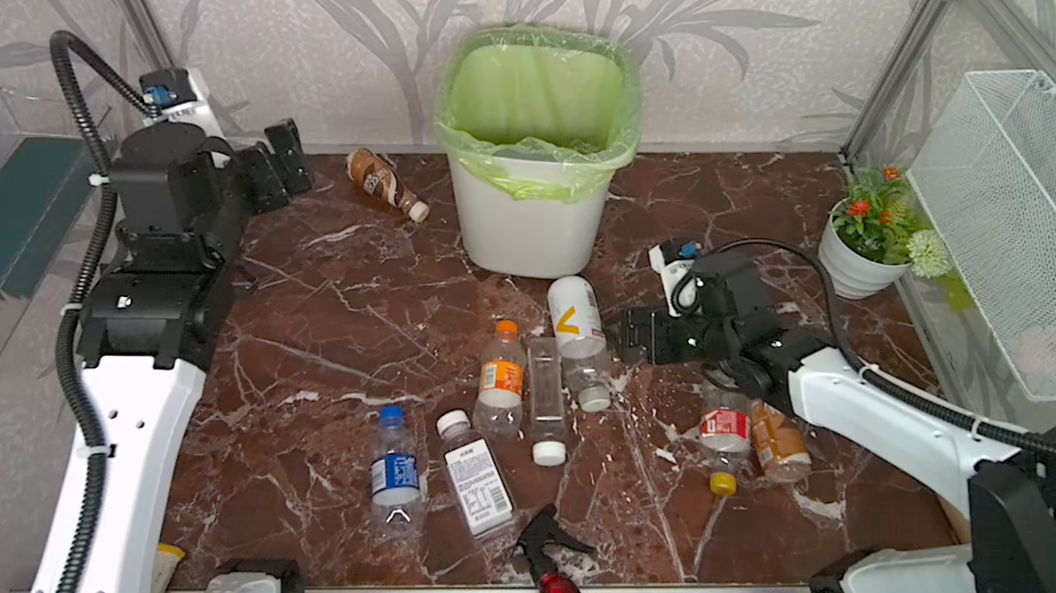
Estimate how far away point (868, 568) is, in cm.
63.3
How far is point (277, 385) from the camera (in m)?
0.953
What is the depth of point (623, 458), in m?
0.882
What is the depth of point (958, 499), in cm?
47.9
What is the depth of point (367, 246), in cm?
110.4
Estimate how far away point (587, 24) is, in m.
1.100
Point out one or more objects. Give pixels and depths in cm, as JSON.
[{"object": "green bin liner bag", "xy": [546, 114], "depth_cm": 106.3}, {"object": "clear square bottle white cap", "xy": [546, 409], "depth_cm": 86.9}, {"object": "orange cap clear bottle", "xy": [499, 414], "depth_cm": 86.1}, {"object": "white waste bin", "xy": [504, 231], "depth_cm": 97.5}, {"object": "potted plant in white pot", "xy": [878, 232], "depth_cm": 94.1}]
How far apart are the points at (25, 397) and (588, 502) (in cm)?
69.9
